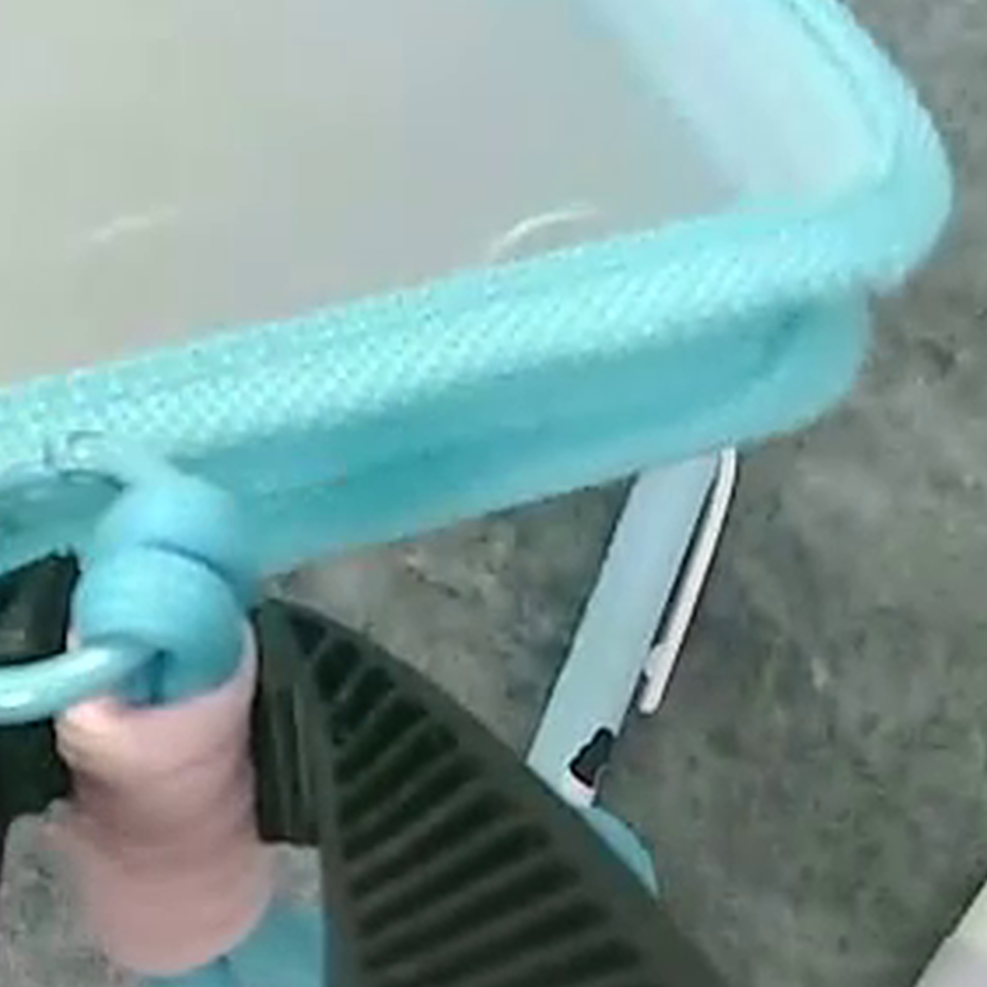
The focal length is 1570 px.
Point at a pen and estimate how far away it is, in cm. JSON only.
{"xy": [645, 603], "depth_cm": 23.2}
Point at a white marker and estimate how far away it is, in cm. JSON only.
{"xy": [960, 985], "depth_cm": 22.8}
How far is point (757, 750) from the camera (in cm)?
23.4
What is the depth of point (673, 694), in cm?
23.4
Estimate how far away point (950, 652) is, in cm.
23.8
